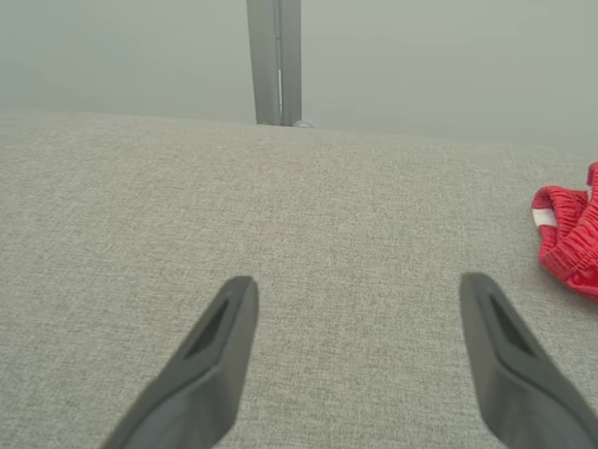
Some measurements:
Estimate the true distance between pixel 402,357 and pixel 100,28. A rough figure will do. About 67 cm apart.
Measured from the camera, is pixel 100,28 farther than pixel 449,218? True or false? true
Can you tell how far pixel 402,357 is from the camera? A rough figure will do. About 23 cm.
Pixel 505,217: how much farther than pixel 77,362? A rough figure will do. Looks like 10 cm.
closer one? pixel 79,316 / pixel 553,434 Pixel 553,434 is closer.
